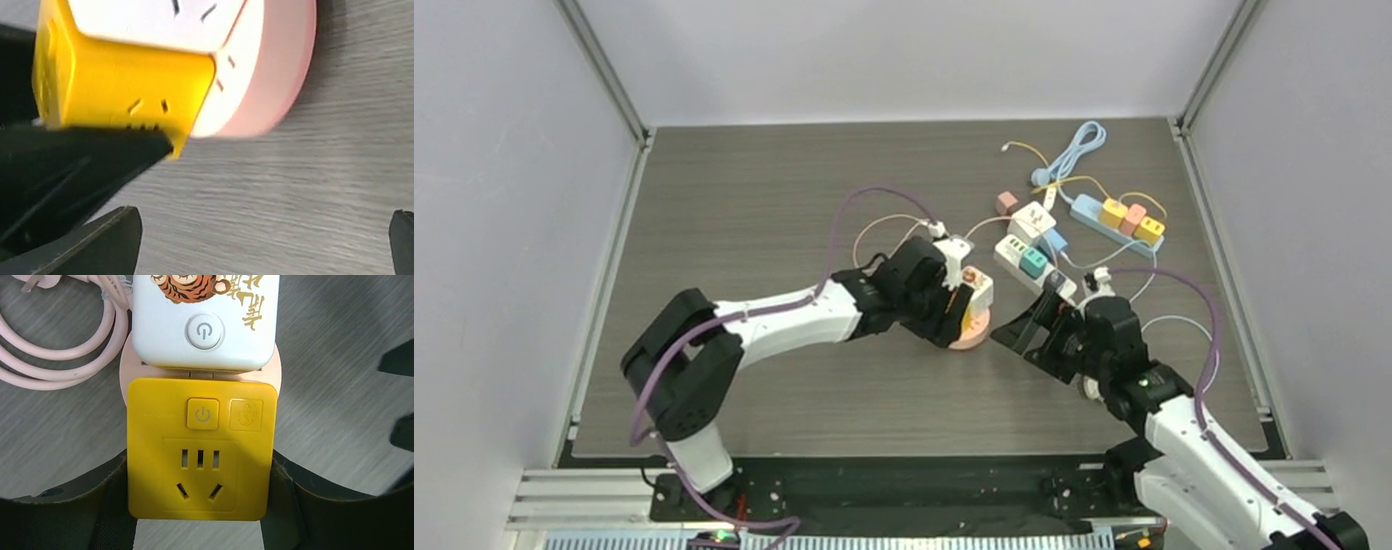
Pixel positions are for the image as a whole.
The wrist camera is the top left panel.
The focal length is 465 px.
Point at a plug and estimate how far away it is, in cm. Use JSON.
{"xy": [116, 81], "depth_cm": 17.6}
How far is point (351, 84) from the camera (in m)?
0.206
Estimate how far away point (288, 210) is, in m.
0.251
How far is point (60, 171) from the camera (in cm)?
18.5
